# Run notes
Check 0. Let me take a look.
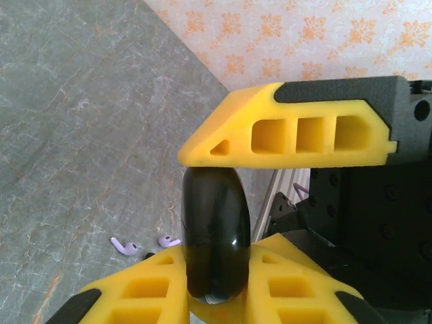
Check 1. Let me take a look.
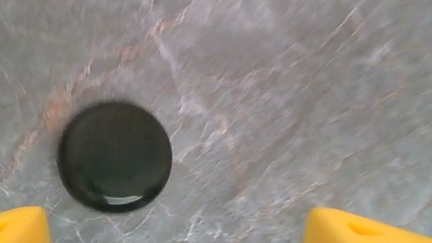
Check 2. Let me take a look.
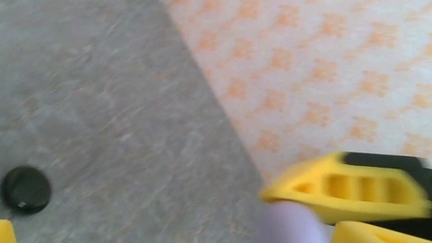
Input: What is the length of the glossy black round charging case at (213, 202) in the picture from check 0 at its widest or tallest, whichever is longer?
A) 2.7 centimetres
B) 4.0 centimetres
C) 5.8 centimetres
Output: B) 4.0 centimetres
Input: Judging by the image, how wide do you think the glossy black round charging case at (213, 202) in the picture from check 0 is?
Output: 1.9 centimetres.
